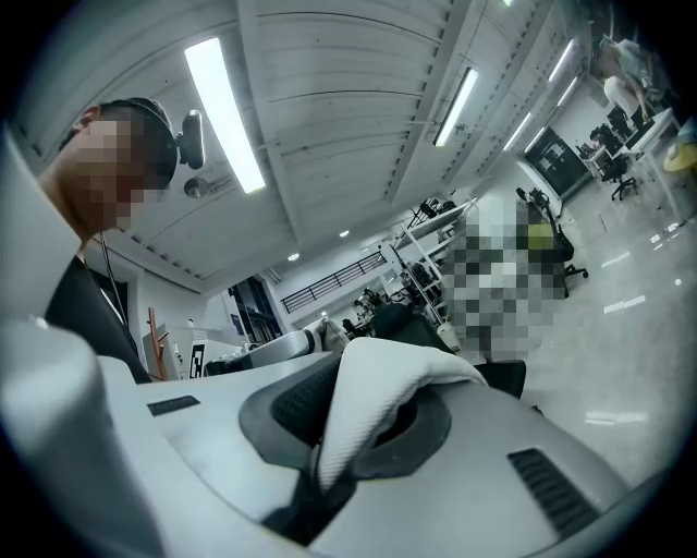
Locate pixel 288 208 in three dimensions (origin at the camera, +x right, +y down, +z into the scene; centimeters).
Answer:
(-77.0, -80.9, 191.6)

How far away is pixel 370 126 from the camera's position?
1.601 m

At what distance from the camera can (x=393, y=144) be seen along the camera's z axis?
2.003 m

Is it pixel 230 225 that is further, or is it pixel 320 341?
pixel 230 225

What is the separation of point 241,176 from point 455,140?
3.740 m

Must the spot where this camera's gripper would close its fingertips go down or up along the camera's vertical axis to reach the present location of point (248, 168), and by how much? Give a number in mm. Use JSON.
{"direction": "up", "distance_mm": 894}

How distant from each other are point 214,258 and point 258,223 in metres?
0.924

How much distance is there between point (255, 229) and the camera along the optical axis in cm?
214.4

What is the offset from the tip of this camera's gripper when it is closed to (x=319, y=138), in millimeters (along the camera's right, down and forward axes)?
(-318, -1507, 1374)

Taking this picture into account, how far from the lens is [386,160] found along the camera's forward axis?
2.252 m

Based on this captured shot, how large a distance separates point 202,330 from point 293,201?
1.975 metres

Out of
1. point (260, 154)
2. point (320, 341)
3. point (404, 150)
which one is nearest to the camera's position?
point (320, 341)

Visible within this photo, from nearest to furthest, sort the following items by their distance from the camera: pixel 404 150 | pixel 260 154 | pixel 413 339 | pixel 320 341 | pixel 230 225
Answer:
pixel 320 341 → pixel 413 339 → pixel 260 154 → pixel 230 225 → pixel 404 150

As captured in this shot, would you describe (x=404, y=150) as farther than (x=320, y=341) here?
Yes

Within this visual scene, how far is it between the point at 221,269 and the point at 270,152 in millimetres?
2164

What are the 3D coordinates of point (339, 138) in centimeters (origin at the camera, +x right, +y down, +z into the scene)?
(-12.0, -154.6, 158.8)

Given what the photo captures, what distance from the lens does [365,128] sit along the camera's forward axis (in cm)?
158.5

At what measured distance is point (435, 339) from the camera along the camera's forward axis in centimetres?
109.5

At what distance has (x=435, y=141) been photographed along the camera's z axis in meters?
1.832

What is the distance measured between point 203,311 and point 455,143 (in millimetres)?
5607

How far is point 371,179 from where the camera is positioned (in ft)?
8.206

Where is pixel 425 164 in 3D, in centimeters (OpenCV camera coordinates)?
(148.8, -215.5, 273.6)

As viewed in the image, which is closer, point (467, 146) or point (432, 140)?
point (432, 140)

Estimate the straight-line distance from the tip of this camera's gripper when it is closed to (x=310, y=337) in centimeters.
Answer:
5.8

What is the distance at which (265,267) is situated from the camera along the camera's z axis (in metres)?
2.624

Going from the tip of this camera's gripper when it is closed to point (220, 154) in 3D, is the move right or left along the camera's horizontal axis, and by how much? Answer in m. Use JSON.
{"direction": "left", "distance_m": 1.154}

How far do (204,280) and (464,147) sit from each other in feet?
19.169
